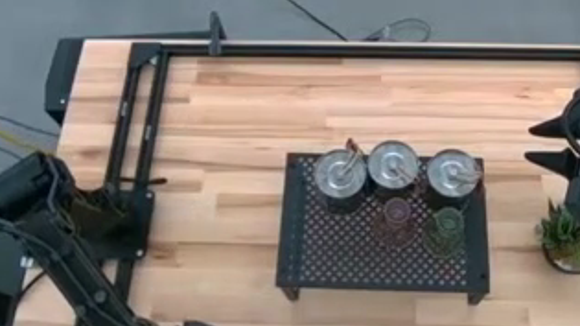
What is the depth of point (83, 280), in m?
0.612
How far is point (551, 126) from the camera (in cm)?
68.3
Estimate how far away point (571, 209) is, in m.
0.592
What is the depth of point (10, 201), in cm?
64.8
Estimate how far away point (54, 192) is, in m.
0.637
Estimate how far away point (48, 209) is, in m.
0.617
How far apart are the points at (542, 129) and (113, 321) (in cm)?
52.1
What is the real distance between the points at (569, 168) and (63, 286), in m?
0.545
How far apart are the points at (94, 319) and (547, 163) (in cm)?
51.6
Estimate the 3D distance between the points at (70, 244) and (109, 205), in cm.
29.8
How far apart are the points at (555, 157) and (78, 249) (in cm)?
52.3
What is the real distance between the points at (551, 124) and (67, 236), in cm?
54.5
